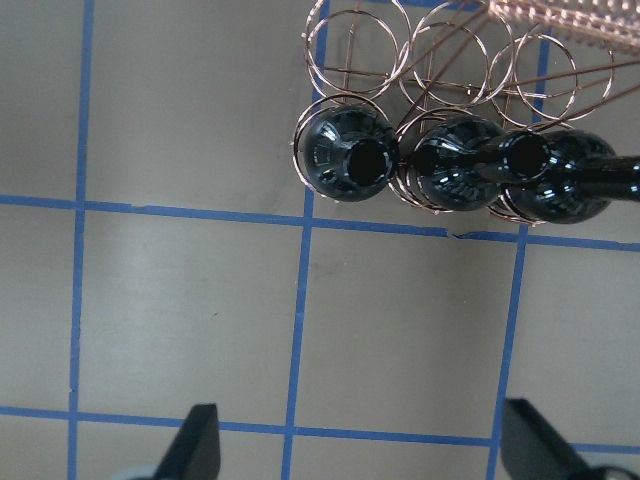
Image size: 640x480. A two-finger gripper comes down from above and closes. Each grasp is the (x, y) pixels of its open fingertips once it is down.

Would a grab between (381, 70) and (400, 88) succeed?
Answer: Yes

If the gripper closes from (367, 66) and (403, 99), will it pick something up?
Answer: Yes

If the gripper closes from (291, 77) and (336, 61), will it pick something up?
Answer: Yes

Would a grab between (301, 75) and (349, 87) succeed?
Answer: No

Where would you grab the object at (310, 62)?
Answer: [[299, 71], [324, 59]]

